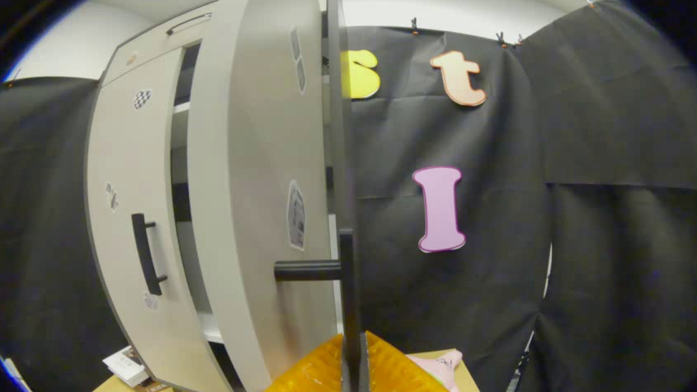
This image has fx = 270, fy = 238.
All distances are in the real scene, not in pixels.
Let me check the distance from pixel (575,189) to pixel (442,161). I get 51.5 cm.
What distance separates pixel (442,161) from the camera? 84.5 cm from the camera.
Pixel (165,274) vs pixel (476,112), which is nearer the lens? Should be pixel (165,274).
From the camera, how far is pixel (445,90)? I'd say 85.0 cm.
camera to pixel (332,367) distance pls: I'd say 9.0 cm.
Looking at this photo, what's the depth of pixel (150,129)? Maybe 32.4 cm.
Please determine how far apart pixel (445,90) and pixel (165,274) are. I get 100.3 cm.
